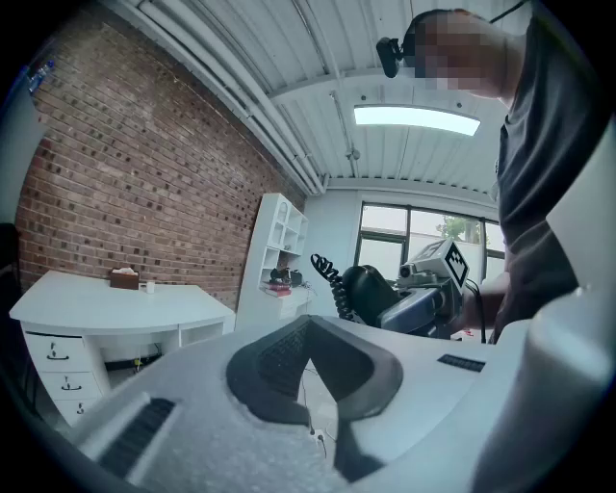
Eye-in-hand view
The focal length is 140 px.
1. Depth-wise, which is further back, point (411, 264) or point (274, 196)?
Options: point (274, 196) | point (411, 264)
point (274, 196)
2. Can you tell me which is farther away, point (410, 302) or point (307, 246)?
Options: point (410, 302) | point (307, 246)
point (307, 246)
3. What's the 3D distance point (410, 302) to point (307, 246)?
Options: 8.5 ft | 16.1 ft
8.5 ft
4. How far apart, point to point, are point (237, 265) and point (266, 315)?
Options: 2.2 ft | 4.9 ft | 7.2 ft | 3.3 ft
2.2 ft
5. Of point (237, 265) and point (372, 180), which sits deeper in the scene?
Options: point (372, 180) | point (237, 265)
point (372, 180)
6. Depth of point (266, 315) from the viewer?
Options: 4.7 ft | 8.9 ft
4.7 ft
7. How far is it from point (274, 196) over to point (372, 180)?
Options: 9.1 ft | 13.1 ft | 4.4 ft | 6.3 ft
6.3 ft
